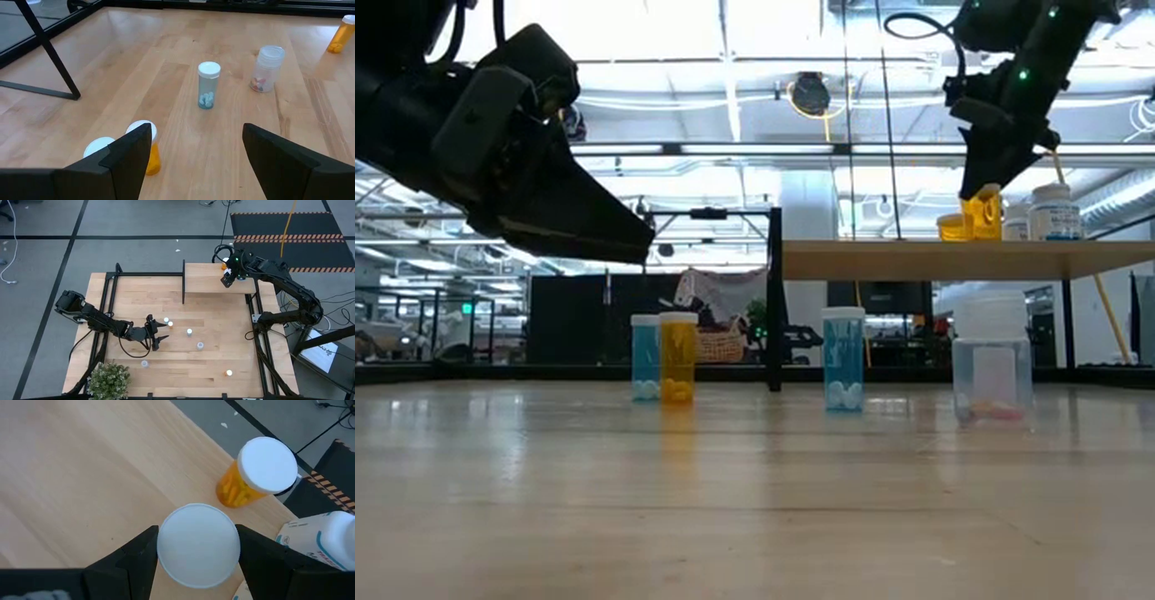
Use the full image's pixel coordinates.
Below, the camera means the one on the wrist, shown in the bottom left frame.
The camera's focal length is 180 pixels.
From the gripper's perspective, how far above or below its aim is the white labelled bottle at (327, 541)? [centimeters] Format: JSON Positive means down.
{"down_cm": 2}

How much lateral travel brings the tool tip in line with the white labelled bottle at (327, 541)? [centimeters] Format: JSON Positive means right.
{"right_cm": 10}

